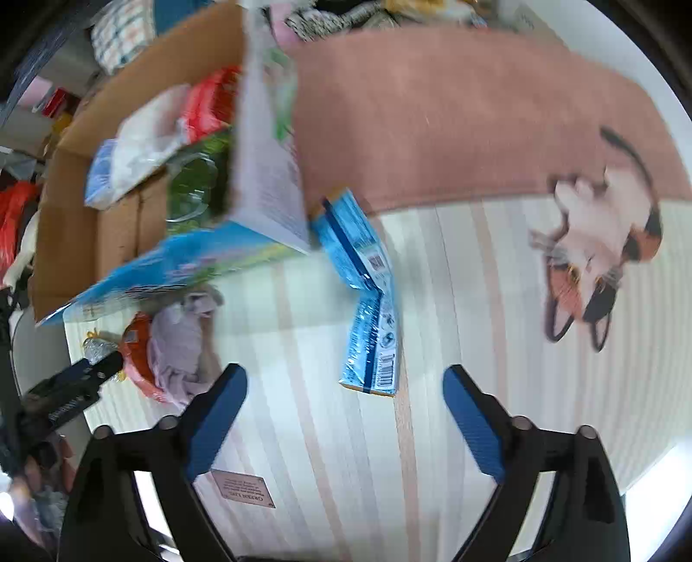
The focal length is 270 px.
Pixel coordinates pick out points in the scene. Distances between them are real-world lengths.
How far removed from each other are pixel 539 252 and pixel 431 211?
10.0 cm

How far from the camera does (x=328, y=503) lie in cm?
21.1

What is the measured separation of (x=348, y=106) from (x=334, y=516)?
410 millimetres

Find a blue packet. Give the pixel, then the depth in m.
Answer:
(368, 303), 0.191 m

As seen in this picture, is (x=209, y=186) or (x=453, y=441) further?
(x=453, y=441)

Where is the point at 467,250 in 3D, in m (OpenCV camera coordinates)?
(0.094, -0.032, 0.186)

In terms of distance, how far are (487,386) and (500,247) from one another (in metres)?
0.112

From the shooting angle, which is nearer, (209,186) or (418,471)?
(209,186)

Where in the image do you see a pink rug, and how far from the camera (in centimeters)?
(454, 117), 18.3 centimeters

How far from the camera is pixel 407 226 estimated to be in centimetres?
19.3

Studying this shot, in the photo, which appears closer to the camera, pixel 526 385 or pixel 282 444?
pixel 526 385

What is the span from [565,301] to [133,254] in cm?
44.2

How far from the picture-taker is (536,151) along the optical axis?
6.73 inches

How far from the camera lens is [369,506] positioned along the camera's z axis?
0.670ft

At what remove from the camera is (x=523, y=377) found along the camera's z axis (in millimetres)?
180

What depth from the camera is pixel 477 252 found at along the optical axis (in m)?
0.185

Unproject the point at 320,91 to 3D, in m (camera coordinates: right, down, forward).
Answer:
(-0.023, -0.191, 0.201)

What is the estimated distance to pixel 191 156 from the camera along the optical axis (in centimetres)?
16.4

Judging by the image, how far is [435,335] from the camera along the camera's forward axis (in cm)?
19.2
